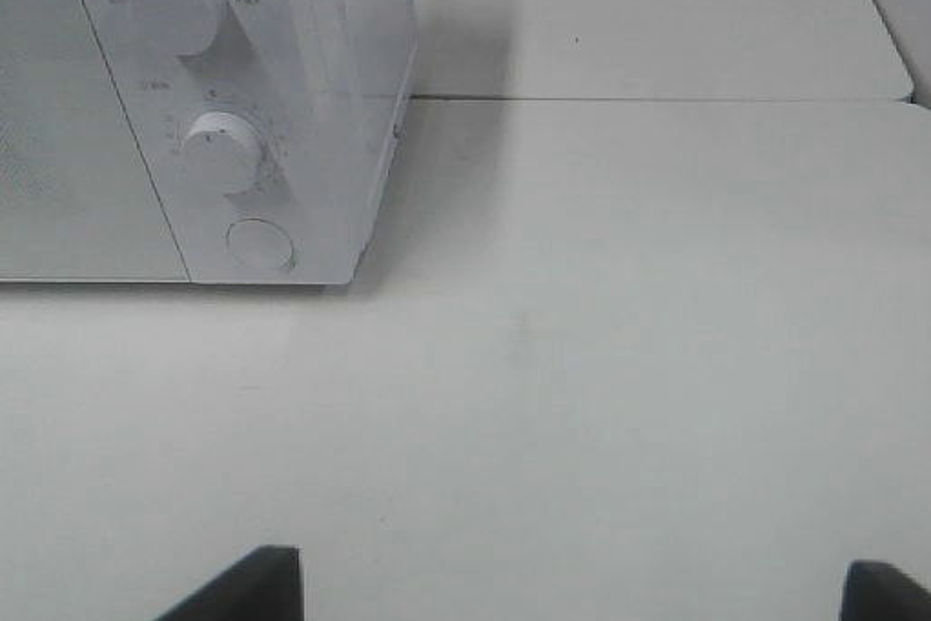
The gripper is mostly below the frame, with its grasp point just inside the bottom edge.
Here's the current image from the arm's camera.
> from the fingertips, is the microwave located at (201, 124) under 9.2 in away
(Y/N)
N
